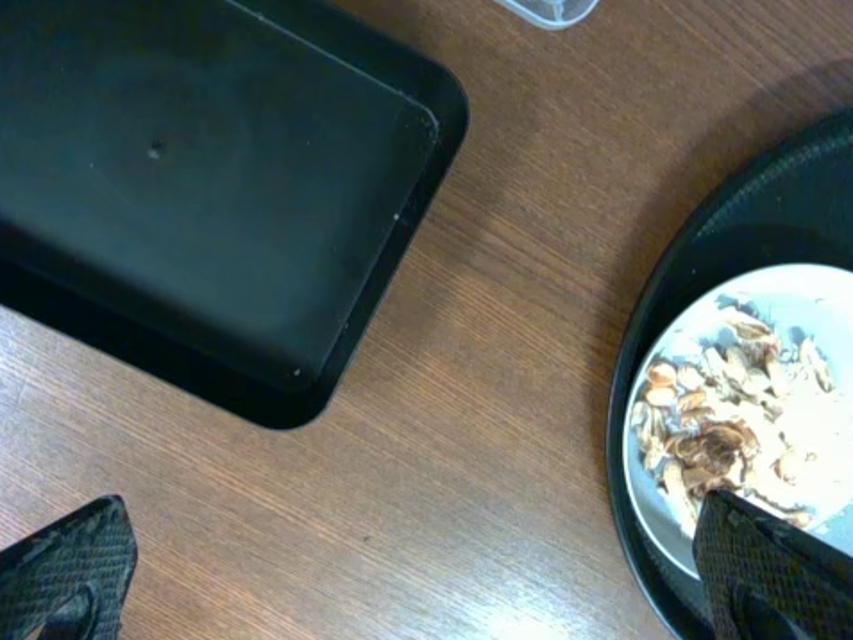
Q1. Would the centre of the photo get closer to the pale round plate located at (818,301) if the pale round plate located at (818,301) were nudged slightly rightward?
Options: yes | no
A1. no

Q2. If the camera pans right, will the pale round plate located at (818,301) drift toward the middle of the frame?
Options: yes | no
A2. yes

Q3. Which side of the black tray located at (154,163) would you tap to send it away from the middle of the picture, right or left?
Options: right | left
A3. right

